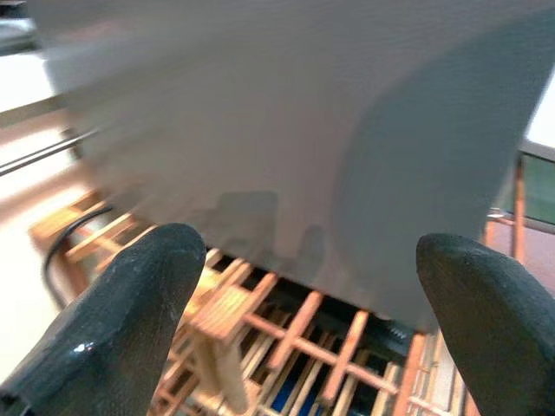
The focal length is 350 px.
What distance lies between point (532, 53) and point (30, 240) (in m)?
0.480

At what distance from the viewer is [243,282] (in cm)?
34.3

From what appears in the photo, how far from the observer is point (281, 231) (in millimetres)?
302

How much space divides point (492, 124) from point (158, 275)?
0.591 ft

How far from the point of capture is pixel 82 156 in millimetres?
402

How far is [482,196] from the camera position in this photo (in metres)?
0.202

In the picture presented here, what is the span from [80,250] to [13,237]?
83 millimetres

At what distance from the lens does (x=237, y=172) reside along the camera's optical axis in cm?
28.9

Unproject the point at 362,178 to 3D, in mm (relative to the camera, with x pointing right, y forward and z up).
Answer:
(56, 232, 20)

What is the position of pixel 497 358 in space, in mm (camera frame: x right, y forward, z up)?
(43, 68, -29)

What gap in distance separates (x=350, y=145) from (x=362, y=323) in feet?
0.509

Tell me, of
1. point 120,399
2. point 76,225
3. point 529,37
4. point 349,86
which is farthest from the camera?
point 76,225

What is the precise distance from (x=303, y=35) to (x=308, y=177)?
0.093 metres

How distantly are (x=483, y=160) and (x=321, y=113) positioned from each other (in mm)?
96

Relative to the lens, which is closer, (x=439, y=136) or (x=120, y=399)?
(x=120, y=399)

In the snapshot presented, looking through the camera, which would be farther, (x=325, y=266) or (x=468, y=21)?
(x=325, y=266)

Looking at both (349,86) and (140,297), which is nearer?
(140,297)

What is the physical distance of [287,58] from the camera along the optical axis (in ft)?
0.696

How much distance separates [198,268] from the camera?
0.096 metres

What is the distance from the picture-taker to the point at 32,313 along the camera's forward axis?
0.433 m

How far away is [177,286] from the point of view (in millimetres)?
82

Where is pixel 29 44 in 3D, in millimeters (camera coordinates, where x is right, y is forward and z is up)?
(-257, 367, 171)

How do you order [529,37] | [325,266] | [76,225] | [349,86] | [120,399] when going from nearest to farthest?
[120,399] → [529,37] → [349,86] → [325,266] → [76,225]
